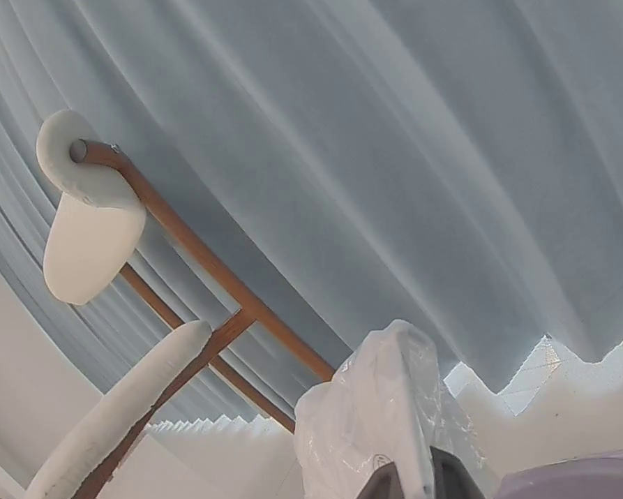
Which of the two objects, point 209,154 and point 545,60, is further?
point 209,154

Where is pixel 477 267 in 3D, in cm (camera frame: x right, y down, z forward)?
(24.0, 2.4, 48.6)

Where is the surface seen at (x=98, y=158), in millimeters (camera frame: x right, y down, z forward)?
(-280, -117, 456)

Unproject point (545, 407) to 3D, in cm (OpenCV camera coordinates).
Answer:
(34.3, 24.2, 43.2)

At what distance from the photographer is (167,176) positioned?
0.697m

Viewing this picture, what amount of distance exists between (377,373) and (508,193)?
0.324 m

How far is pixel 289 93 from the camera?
0.457 m

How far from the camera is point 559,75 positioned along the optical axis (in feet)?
1.060

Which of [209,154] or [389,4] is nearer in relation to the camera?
[389,4]

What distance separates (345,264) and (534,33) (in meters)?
0.451

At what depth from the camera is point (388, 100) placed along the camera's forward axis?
0.464 metres

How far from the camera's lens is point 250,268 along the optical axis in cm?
73.9

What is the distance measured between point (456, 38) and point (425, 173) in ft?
0.624

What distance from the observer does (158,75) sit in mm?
582

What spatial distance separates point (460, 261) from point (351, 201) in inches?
7.01

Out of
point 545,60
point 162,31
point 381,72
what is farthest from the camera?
point 162,31

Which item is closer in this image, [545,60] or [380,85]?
[545,60]

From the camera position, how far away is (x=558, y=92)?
0.326 m

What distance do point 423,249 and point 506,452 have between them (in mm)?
333

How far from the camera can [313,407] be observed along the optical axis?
0.425ft

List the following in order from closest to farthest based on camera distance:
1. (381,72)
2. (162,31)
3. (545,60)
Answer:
(545,60), (381,72), (162,31)

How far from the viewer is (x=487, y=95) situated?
0.331m

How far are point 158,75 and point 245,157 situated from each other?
20.8cm
